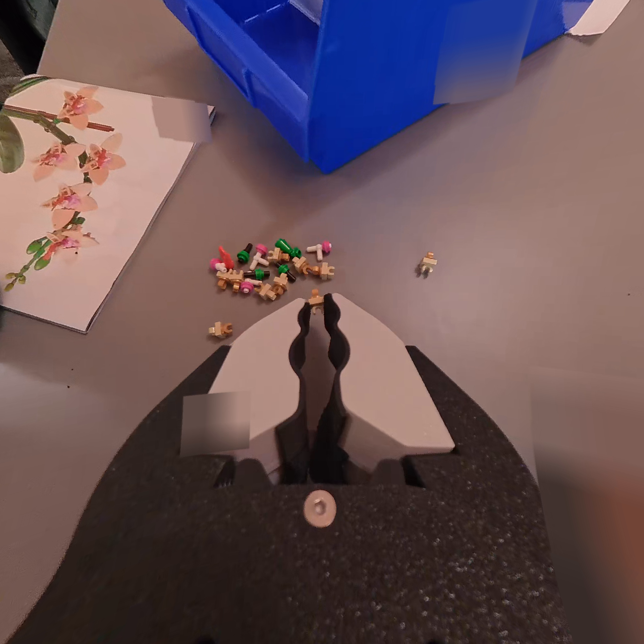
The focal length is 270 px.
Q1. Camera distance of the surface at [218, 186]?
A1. About 7.8 inches from the camera.

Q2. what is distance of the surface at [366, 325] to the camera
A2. Around 4.1 inches.

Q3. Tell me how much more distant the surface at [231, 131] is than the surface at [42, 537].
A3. 3.2 inches more distance.

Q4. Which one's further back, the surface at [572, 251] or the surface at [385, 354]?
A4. It would be the surface at [572, 251].

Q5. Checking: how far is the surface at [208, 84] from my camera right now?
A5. Roughly 9.2 inches from the viewpoint.

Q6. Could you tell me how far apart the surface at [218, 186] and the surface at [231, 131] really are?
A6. Somewhere around 2.1 inches.

